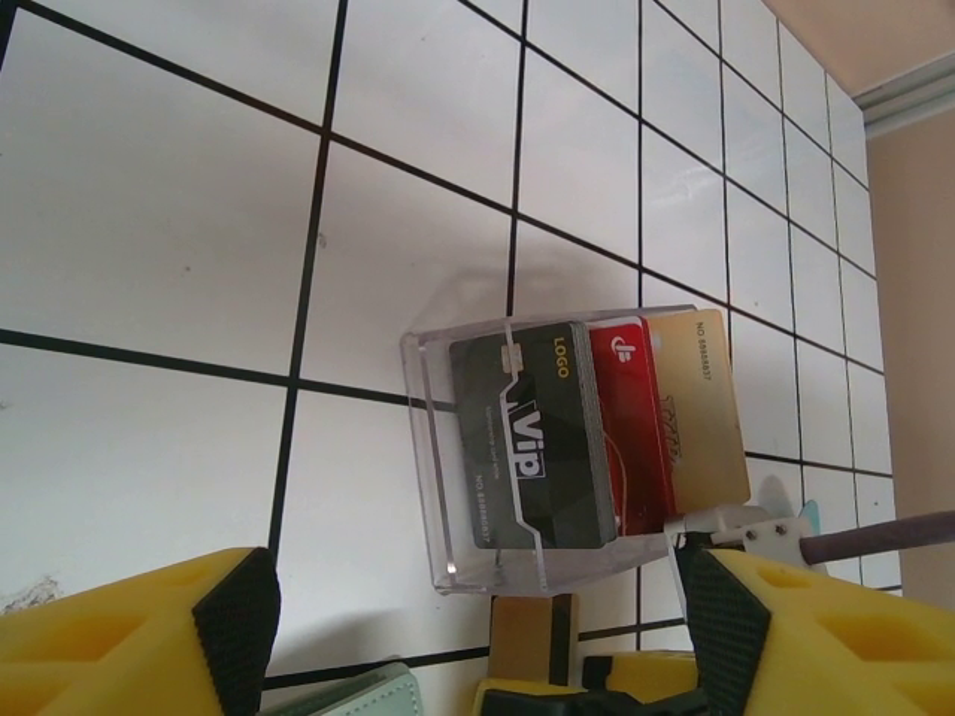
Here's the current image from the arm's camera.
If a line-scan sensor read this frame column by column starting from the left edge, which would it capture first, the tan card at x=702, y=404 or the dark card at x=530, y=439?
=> The dark card.
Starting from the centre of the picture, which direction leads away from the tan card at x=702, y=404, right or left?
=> Left.
